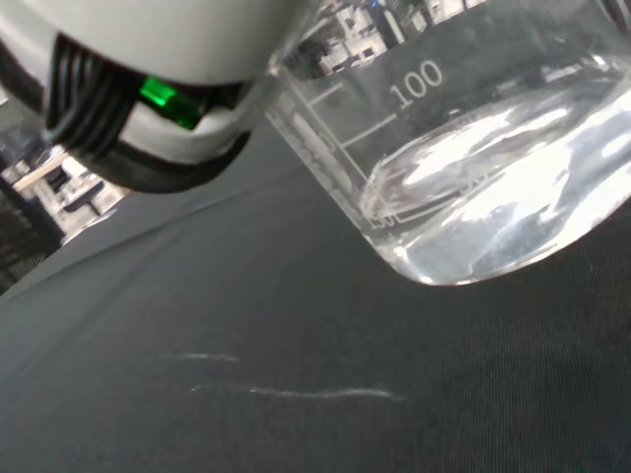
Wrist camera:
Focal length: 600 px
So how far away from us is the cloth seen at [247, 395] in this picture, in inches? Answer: I'd say 7.6 in.
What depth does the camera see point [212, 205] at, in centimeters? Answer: I'd estimate 46.3 cm.
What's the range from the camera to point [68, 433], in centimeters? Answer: 23.9 cm, roughly.
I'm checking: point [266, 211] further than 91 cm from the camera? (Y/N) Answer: N
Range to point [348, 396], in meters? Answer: 0.166 m, roughly.
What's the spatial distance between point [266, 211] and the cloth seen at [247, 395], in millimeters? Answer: My estimate is 190 mm.
